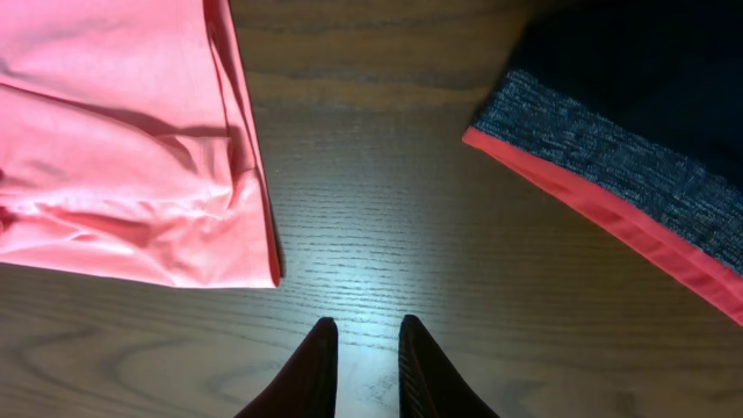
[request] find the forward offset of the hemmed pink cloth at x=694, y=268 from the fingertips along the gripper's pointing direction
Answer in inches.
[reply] roughly 4 in
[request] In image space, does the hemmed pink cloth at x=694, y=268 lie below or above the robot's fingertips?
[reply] above
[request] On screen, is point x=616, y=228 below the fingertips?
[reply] no
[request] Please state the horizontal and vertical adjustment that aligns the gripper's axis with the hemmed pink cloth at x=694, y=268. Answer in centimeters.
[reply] right by 19 cm / down by 5 cm
